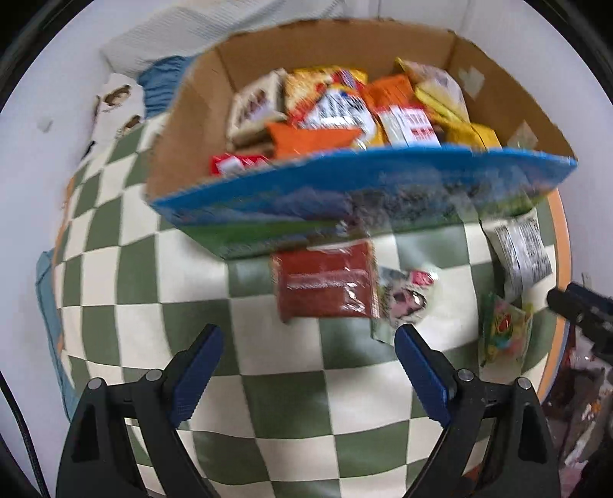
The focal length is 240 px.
The camera is separated from pixel (x=348, y=59) by 226 mm.
Out of pixel (x=222, y=126) and pixel (x=314, y=200), closest to the camera is pixel (x=314, y=200).
As for pixel (x=226, y=235) and pixel (x=246, y=298), the farther away is pixel (x=246, y=298).
The range from the camera to pixel (x=334, y=117) is 202 mm.
Pixel (x=348, y=59) and pixel (x=314, y=200) are 255 mm apart.
From where the picture was taken, pixel (x=173, y=250) is about 215 mm away.
The Euclidean distance from pixel (x=334, y=117) to pixel (x=246, y=298) measures 193 mm.
